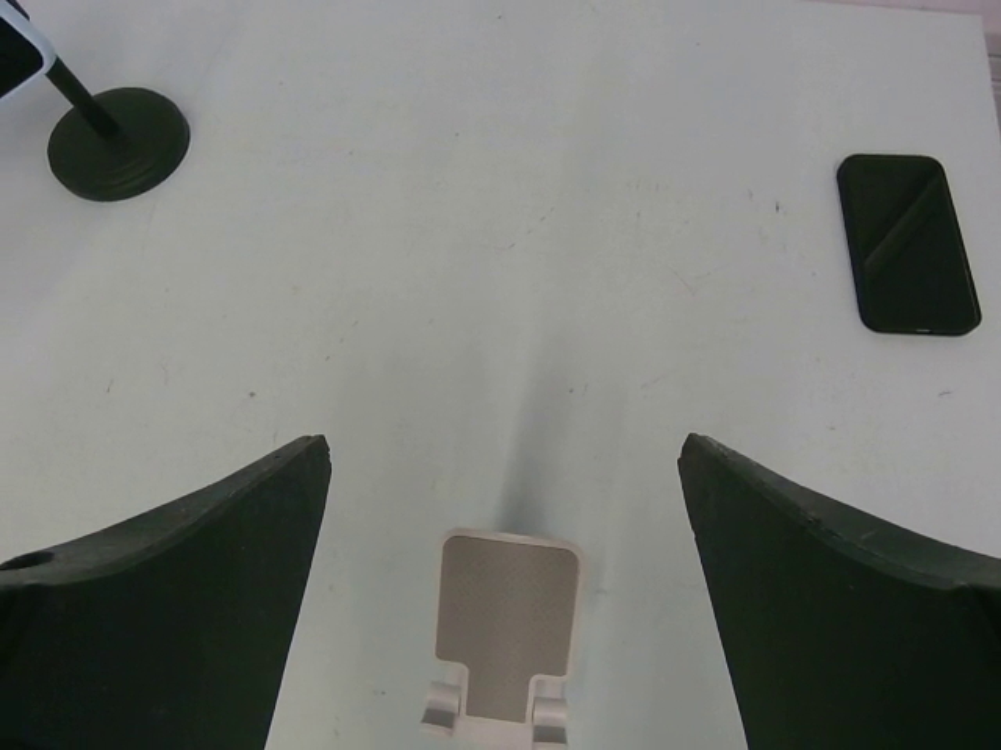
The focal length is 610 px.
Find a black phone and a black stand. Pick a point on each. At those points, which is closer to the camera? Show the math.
Black phone: at (912, 274), depth ≈ 42.9 cm
Black stand: at (122, 139), depth ≈ 49.7 cm
Compare the depths: 42.9 < 49.7
Closer to the camera: black phone
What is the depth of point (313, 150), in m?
0.503
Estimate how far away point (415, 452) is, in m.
0.399
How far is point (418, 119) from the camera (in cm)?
51.2
